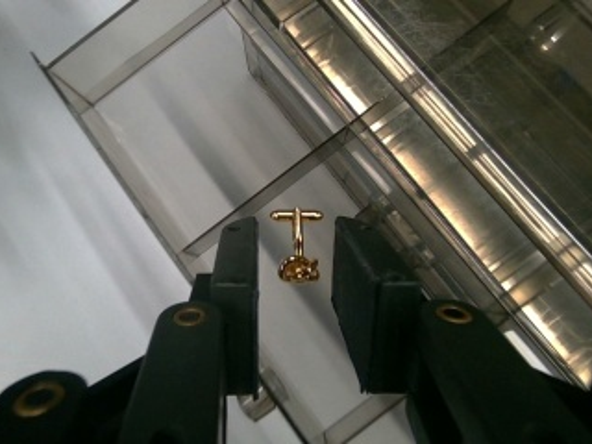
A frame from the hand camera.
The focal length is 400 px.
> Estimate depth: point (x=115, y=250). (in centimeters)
around 20.5 centimeters
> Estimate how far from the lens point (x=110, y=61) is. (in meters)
around 0.135 meters
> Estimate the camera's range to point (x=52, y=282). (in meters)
around 0.201 meters
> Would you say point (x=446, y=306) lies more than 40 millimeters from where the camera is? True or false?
true
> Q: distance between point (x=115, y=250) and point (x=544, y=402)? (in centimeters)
around 19.7 centimeters
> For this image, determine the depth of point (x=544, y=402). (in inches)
around 2.1 inches
